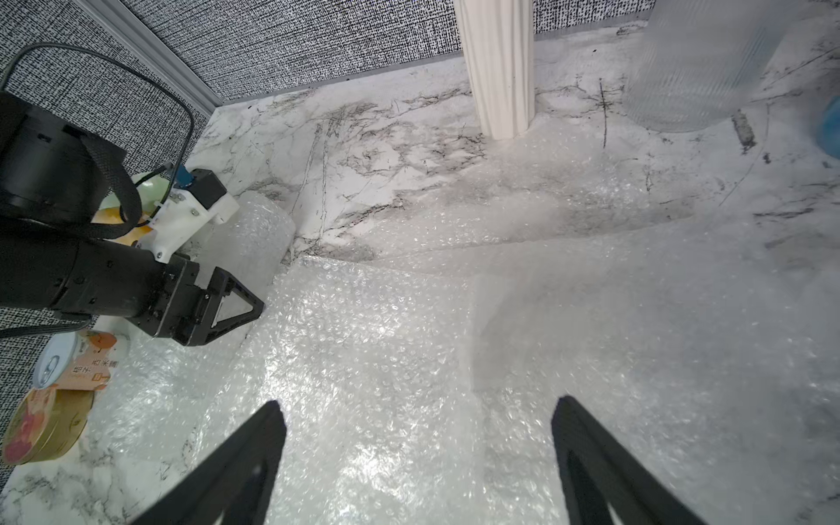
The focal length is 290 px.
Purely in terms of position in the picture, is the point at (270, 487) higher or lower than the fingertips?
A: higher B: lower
B
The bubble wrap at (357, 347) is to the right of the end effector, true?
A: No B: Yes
A
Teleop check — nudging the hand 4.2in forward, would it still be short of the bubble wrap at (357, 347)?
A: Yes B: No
A
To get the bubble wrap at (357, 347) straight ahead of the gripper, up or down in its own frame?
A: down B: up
A
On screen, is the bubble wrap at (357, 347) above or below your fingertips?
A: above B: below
A
